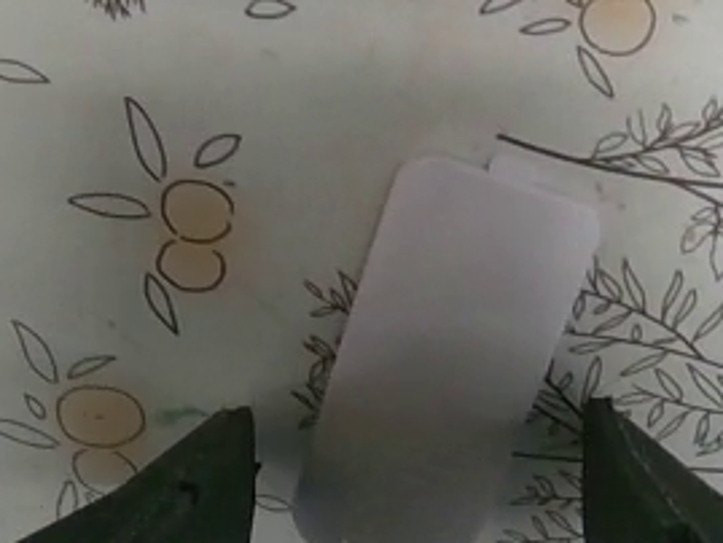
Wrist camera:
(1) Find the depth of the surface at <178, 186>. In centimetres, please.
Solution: about 13.8 cm
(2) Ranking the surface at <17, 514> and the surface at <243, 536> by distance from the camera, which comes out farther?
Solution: the surface at <17, 514>
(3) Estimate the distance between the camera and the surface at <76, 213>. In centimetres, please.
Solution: about 14.1 cm
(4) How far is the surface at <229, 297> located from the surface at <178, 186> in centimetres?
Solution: about 1.7 cm
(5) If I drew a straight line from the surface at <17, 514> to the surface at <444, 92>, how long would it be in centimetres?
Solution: about 9.3 cm
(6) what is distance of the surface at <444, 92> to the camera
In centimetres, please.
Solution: about 13.0 cm
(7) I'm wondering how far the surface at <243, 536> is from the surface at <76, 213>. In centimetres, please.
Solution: about 4.8 cm
